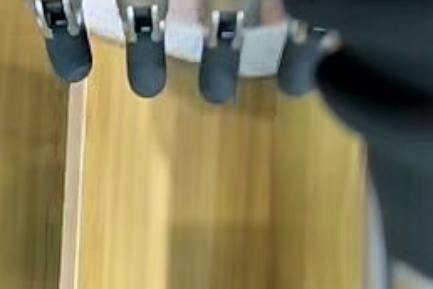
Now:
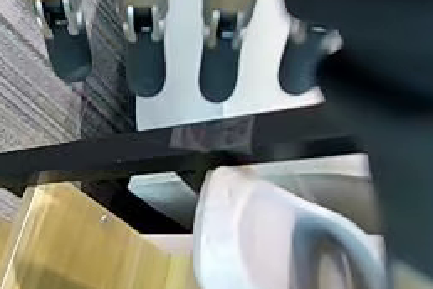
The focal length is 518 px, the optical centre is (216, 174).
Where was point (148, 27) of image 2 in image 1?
on the gripper
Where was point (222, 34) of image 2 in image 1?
on the gripper
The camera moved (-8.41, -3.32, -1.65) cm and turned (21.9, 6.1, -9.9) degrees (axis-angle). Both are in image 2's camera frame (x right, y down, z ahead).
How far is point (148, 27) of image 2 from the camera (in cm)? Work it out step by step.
Same point in image 1: it moves with the camera, so can't triangulate
Depth by eye ≈ 16.4 cm
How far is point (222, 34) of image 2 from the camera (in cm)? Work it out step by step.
Same point in image 1: it moves with the camera, so can't triangulate
Depth by eye ≈ 15.2 cm
